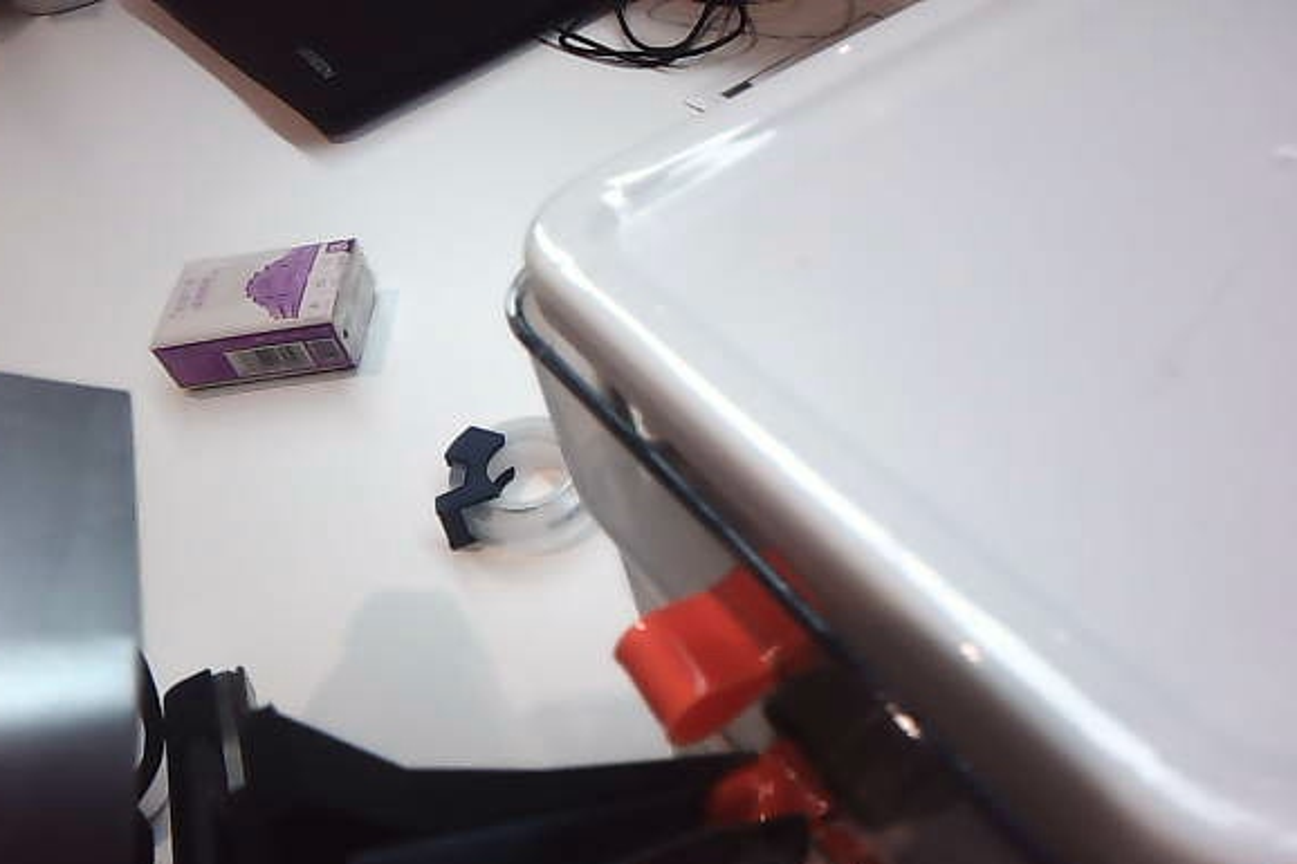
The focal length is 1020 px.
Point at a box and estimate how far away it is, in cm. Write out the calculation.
Pixel: (265, 315)
Endpoints: (155, 330), (373, 301)
Span in the image = sqrt((373 - 155)^2 + (330 - 301)^2) = 220 px
Real span: about 8.3 cm
Depth = focal length * real span / span in the image = 1020 * 8.3 / 220 = 38.5 cm
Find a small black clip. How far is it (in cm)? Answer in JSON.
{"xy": [472, 483], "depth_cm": 32.1}
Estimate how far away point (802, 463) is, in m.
0.112
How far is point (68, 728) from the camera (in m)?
0.080
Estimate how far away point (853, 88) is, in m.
0.159
